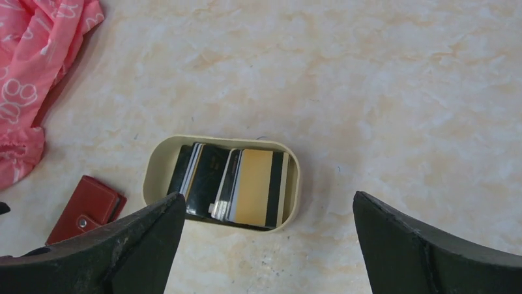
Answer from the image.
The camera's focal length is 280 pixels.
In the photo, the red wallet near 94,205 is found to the left of the gripper.
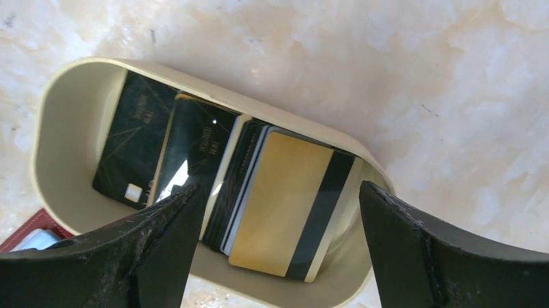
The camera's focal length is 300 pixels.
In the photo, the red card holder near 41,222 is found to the left of the gripper.
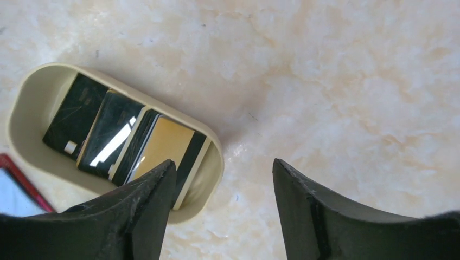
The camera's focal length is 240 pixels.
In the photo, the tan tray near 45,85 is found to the left of the gripper.
